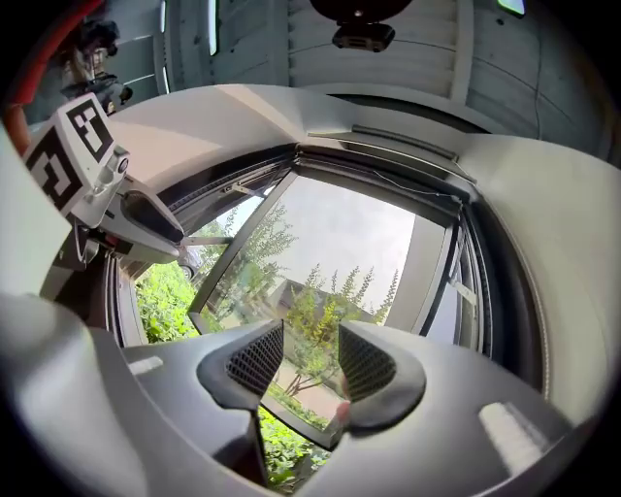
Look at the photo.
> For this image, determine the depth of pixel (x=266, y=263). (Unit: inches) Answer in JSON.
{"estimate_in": 20.4}
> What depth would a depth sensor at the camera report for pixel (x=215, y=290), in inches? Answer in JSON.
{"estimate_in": 20.3}
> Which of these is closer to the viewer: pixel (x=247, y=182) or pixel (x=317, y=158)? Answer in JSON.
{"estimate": "pixel (x=247, y=182)"}
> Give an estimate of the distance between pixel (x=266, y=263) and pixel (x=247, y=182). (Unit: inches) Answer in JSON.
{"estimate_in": 11.8}
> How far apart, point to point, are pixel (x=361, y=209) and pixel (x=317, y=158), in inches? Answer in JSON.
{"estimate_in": 10.8}
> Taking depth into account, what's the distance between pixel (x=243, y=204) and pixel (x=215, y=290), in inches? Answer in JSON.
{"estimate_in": 14.1}
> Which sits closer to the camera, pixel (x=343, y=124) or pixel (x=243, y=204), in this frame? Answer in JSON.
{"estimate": "pixel (x=243, y=204)"}
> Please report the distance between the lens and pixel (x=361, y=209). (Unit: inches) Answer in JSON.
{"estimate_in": 19.7}
